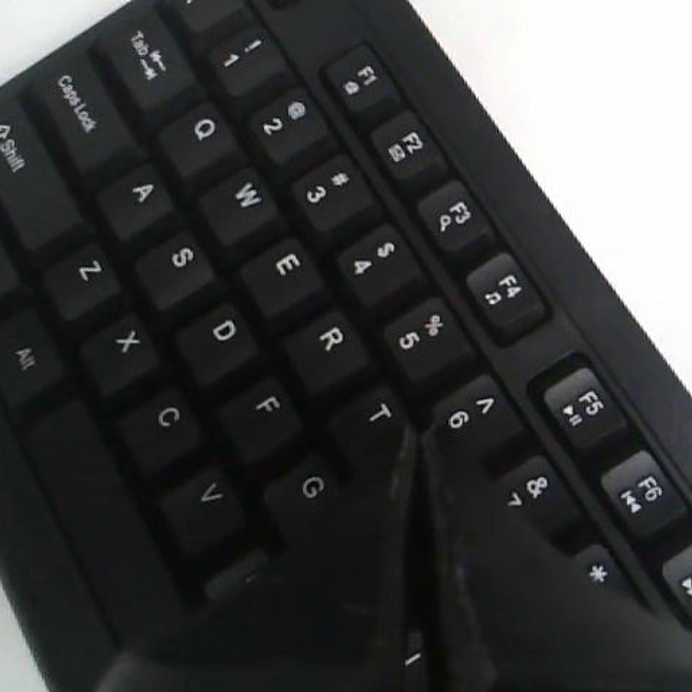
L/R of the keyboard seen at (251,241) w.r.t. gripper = left
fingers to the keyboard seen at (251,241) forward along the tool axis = 2 in
